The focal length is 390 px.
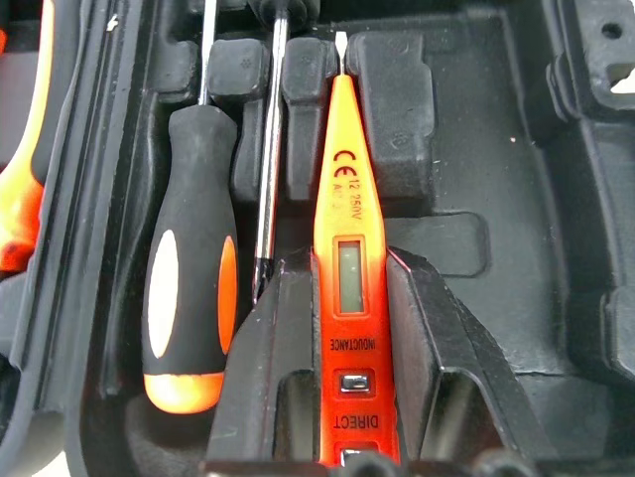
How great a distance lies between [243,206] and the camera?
0.111 m

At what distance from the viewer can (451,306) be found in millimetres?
72

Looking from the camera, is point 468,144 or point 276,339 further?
point 468,144

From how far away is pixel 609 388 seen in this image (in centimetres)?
9.5

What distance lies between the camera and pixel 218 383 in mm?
95

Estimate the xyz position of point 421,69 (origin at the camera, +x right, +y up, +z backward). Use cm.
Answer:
(2.8, 4.7, -10.7)

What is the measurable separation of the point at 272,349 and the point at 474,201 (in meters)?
0.077

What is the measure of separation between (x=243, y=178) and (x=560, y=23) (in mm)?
95

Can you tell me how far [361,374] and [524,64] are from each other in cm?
10.3

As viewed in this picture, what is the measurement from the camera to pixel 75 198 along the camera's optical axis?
105mm

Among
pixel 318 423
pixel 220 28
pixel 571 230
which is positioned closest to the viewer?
pixel 318 423

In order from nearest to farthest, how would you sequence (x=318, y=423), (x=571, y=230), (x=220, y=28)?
(x=318, y=423)
(x=571, y=230)
(x=220, y=28)

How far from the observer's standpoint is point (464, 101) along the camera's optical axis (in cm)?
12.0

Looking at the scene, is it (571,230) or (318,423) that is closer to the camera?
(318,423)

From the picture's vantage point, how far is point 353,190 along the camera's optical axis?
0.096m

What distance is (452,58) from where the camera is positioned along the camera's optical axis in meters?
0.124

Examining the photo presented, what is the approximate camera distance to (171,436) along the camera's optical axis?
0.098m

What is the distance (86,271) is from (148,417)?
1.62 inches

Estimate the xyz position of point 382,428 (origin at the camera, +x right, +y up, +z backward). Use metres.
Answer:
(0.014, -0.040, -0.083)

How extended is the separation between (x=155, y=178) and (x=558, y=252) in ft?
0.372

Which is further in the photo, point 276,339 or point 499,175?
point 499,175

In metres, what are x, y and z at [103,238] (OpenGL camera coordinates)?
(-0.056, 0.000, -0.102)

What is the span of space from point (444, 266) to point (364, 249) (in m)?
0.031
